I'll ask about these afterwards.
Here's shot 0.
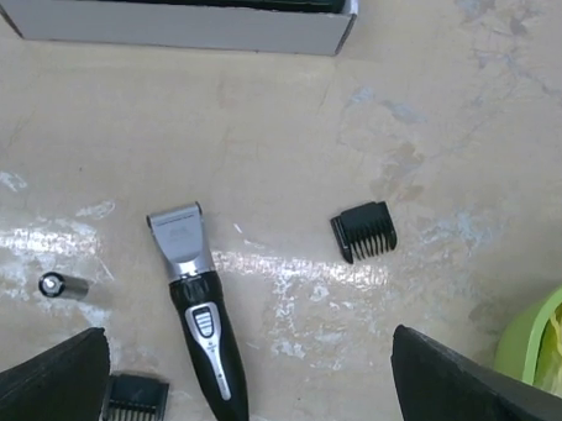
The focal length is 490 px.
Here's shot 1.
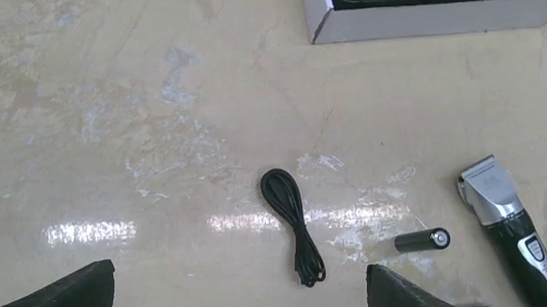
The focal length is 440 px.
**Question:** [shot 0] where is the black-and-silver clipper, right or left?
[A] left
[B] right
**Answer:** [A] left

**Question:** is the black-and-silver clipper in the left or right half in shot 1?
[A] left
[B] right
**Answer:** [B] right

